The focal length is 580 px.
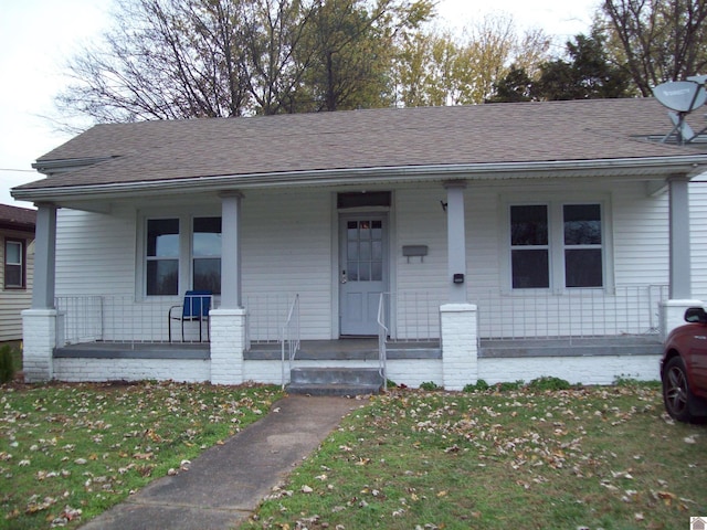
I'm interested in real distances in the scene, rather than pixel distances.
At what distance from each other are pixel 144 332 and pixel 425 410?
19.4 ft

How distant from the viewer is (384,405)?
704cm

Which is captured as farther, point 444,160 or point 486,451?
point 444,160

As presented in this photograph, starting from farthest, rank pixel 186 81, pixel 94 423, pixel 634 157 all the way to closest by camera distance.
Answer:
pixel 186 81, pixel 634 157, pixel 94 423

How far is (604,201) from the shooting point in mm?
9602

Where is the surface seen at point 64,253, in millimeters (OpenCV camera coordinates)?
(-5446, -219, 10930)

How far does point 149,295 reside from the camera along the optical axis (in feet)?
34.8

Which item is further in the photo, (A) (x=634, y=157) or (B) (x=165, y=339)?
(B) (x=165, y=339)

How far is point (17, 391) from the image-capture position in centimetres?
846

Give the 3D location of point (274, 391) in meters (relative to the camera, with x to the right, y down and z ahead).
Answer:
(-1.08, 1.73, 7.95)

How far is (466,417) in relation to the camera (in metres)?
6.38

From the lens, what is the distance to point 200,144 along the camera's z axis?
10664mm

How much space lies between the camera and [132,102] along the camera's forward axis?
21.7 meters

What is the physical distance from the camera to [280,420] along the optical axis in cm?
651

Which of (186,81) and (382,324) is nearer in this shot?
(382,324)

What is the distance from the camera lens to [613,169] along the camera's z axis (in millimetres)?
7758

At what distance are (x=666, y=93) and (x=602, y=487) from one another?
21.7 ft

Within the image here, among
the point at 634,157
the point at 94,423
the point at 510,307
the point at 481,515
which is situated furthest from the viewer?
the point at 510,307

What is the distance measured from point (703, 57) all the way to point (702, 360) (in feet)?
59.1

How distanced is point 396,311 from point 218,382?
3104mm

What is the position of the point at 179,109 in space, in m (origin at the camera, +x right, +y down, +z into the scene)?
(-6.63, -5.91, 22.09)

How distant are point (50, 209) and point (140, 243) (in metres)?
1.79

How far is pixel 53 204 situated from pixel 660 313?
925 centimetres
